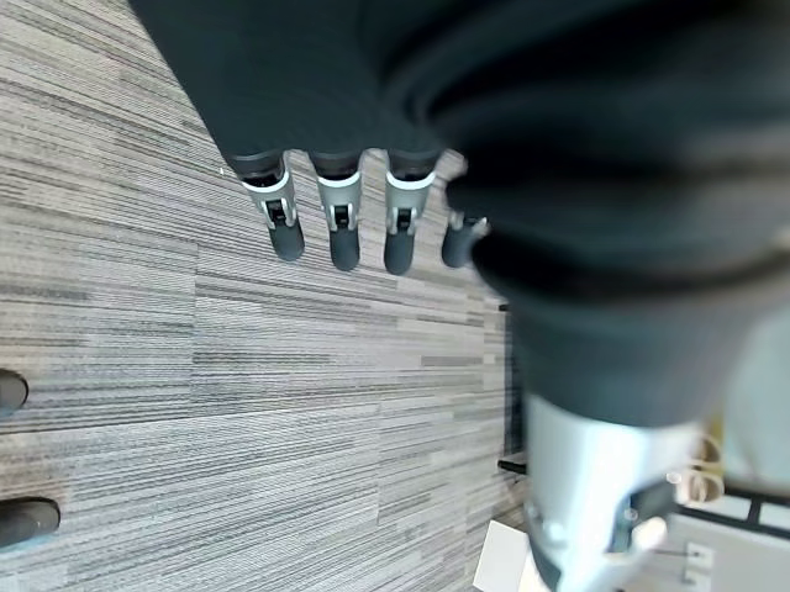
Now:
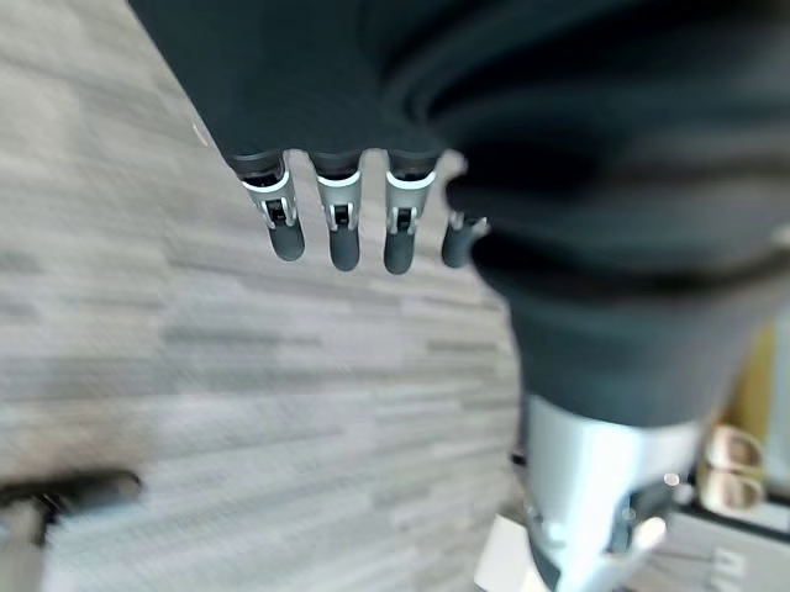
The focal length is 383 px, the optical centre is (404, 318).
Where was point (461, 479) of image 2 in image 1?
[457, 485]
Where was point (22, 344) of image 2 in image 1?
[76, 374]
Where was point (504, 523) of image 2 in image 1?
[498, 527]
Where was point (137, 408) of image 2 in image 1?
[175, 429]
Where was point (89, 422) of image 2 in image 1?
[134, 443]
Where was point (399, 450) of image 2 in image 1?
[402, 460]
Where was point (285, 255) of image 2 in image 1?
on the gripper
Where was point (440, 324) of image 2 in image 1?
[433, 341]
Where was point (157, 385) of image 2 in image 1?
[192, 406]
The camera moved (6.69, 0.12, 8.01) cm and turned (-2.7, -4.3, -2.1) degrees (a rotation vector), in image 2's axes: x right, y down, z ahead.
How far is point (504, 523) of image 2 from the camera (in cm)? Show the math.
Match in image 1: (498, 527)
Lens distortion: small
Without the rotation = (498, 527) rotated by (2.7, 4.3, 2.1) degrees = (519, 512)
Disparity in x = 519 - 504 = 15 px
Pixels from centre = 519 - 404 = 115 px
Depth = (focal length * move right - pixels from centre * move ahead) / disparity = (383 * 6.69 - 115 * 8.01) / 15 = (2562.27 - 921.15) / 15 = 1641.12 / 15 = 109.4 cm
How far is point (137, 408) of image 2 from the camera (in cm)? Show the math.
Match in image 1: (175, 429)
Lens distortion: small
Without the rotation = (175, 429) rotated by (2.7, 4.3, 2.1) degrees = (211, 398)
Disparity in x = 211 - 137 = 74 px
Pixels from centre = 211 - 404 = -193 px
Depth = (focal length * move right - pixels from centre * move ahead) / disparity = (383 * 6.69 - (-193) * 8.01) / 74 = (2562.27 - (-1545.93)) / 74 = 4108.2 / 74 = 55.5 cm
